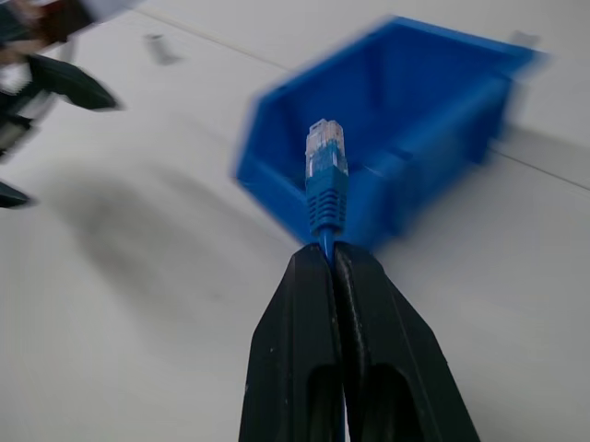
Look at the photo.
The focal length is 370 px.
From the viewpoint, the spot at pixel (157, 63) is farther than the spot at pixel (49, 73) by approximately 287 millimeters.
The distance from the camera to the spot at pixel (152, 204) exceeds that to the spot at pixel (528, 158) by 83 millimeters.
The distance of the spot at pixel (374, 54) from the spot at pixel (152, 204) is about 231 millimeters.
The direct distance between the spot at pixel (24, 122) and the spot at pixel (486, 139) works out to 311 millimeters.
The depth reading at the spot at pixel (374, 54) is 268 millimeters.
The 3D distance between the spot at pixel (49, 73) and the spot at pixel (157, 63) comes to 318 millimeters.
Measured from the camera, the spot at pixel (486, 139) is 243 millimeters away.
